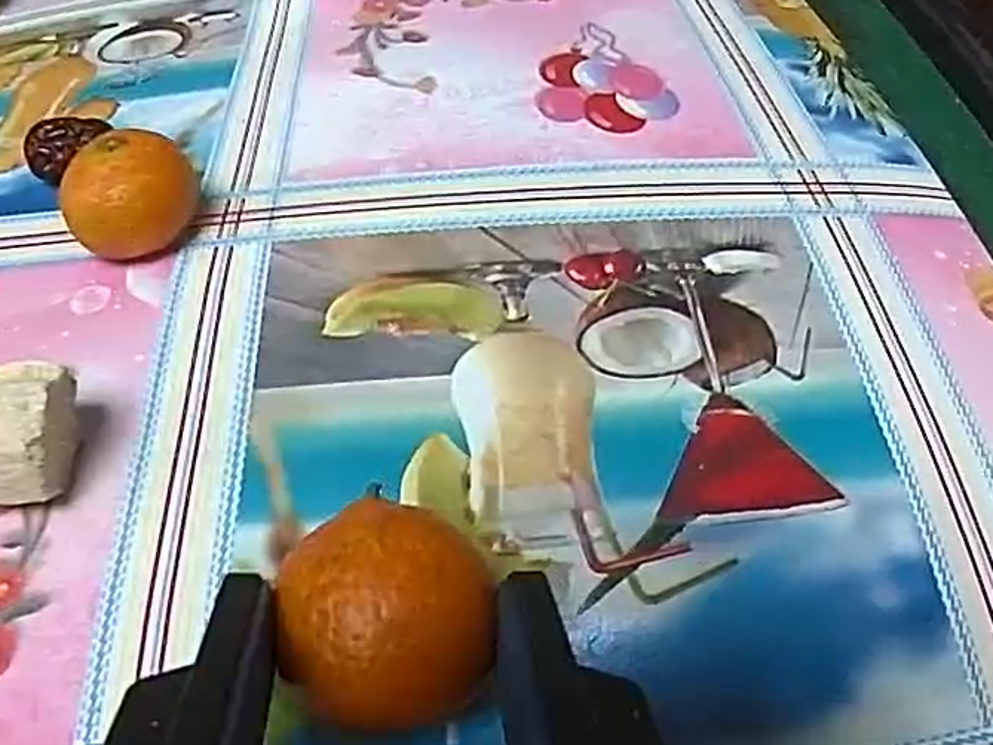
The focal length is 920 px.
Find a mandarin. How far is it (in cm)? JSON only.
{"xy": [385, 618], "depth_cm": 10.7}
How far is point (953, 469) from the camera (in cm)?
14.4
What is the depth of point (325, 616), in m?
0.109
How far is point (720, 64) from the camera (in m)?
0.243
